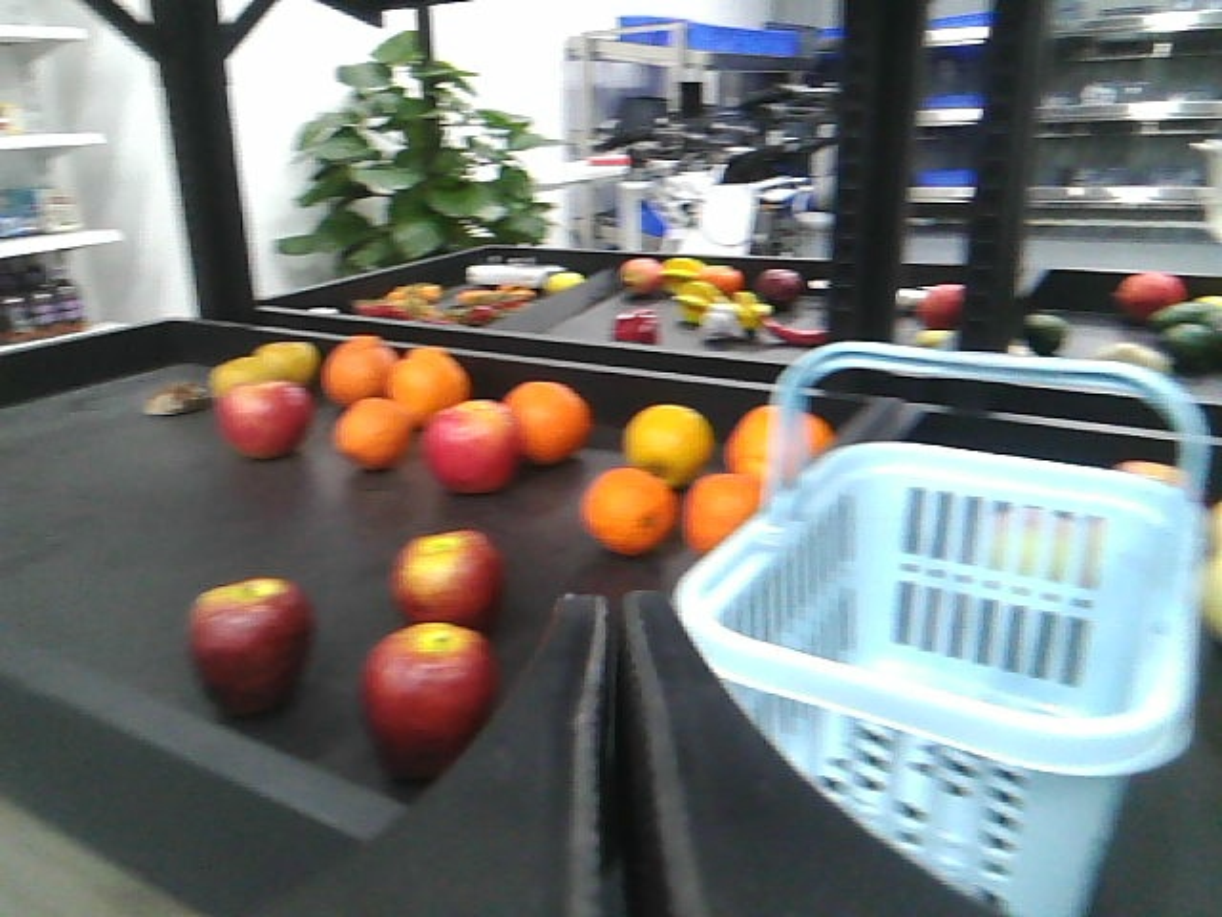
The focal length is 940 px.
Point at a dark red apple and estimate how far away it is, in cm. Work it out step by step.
Location: (264, 419)
Edge pixels: (265, 383), (265, 457)
Apparent span = 457 − 383 = 74 px
True span ≈ 8.3 cm
Distance = focal length × true span / apparent span = 940 × 8.3 / 74 = 105.4 cm
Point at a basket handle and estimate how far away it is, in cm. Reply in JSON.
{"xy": [1104, 377], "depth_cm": 39.3}
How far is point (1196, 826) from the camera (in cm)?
48.7
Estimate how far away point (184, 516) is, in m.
0.919
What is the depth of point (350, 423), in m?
1.001
